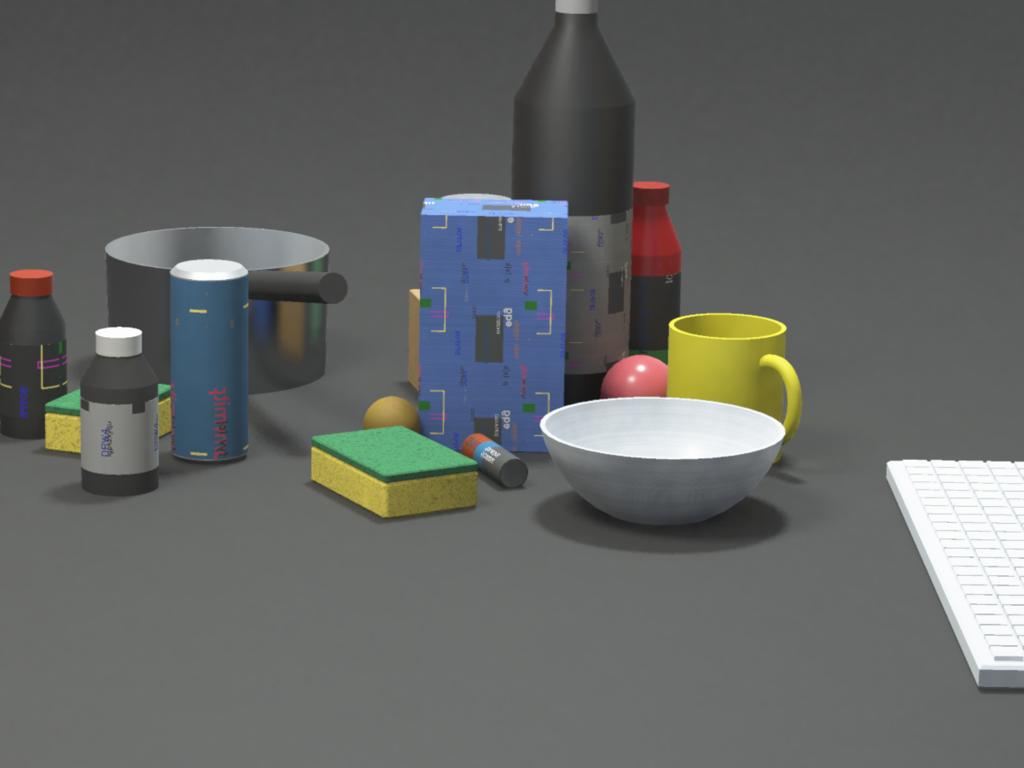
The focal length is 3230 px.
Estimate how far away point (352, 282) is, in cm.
279.9
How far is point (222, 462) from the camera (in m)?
2.213
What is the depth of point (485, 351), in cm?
224.2
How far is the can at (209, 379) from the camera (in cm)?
220.6
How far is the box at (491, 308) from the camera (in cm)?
225.3
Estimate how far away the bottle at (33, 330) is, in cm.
227.4
